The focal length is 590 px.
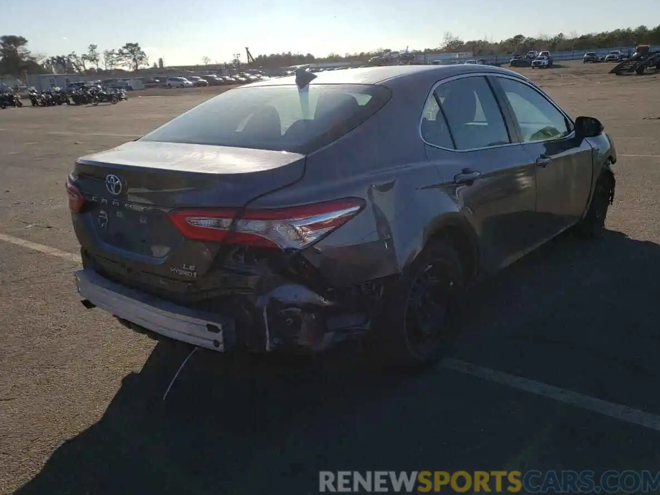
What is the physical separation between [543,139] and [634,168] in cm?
528

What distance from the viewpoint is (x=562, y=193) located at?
469 centimetres

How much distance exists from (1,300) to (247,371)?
2546 mm

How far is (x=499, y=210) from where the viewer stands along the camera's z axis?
3821 mm

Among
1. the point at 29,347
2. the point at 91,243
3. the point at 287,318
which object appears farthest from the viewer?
the point at 29,347

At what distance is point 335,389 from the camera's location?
329 cm

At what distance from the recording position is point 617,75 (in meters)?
43.2

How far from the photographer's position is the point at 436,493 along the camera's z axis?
2501 mm

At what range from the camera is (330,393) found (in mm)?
3262

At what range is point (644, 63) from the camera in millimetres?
42563

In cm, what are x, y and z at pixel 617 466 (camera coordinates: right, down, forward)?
(126, 96, 260)

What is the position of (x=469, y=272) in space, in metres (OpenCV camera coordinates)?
(0.87, 0.16, 3.70)

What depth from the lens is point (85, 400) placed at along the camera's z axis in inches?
129

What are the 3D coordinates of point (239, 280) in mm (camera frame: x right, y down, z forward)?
(-405, 146, 2644)

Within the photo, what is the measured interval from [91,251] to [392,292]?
5.52 ft

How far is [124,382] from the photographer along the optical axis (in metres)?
3.47

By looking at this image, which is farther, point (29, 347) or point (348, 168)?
point (29, 347)

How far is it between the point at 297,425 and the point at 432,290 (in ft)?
3.57

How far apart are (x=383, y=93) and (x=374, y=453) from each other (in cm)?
193

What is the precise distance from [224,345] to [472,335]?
6.09ft

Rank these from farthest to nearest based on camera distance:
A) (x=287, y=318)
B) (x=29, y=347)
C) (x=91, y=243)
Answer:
(x=29, y=347) → (x=91, y=243) → (x=287, y=318)

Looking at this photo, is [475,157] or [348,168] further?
[475,157]
